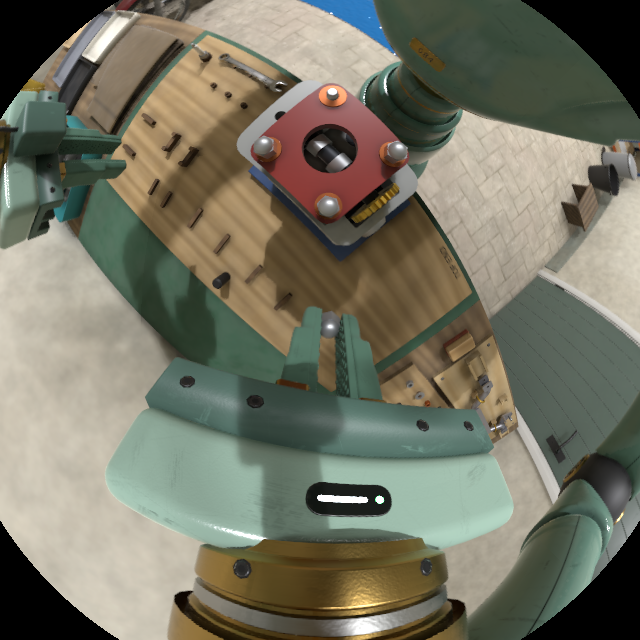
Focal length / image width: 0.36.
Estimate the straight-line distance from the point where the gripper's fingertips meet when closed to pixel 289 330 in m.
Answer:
0.315

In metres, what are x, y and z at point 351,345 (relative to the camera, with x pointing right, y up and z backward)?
(0.016, -0.013, -0.116)

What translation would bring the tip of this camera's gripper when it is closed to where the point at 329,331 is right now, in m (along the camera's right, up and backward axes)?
(0.000, -0.005, 0.013)

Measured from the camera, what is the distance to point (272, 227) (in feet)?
1.192

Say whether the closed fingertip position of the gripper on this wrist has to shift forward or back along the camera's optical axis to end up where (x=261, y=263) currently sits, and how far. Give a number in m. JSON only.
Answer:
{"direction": "forward", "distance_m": 0.242}

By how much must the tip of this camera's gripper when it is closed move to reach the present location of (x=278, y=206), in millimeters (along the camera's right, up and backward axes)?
(-76, 193, -193)

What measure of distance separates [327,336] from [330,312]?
17 mm

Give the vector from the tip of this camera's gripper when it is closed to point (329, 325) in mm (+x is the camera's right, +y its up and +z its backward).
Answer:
(0, -1, 13)

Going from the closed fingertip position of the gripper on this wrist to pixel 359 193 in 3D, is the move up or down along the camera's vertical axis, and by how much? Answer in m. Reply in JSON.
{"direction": "up", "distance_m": 0.088}

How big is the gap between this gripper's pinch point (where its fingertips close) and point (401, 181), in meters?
0.135

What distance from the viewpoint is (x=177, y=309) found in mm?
464

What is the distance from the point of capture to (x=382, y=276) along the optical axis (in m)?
0.397

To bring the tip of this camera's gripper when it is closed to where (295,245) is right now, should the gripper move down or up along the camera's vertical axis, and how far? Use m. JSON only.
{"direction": "up", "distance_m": 0.131}

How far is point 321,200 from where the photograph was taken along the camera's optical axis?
12.7 centimetres

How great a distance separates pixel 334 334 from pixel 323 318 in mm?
13

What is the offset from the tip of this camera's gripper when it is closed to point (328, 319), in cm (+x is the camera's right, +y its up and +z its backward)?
(-0.1, 0.3, 1.1)

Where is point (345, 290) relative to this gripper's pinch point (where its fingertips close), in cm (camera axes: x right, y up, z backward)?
(4.1, 5.6, -26.1)

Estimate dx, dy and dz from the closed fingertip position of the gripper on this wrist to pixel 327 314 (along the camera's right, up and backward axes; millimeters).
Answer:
(-1, 6, 4)

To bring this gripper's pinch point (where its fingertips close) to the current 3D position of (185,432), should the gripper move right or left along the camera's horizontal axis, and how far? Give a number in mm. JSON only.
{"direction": "left", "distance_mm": 37}
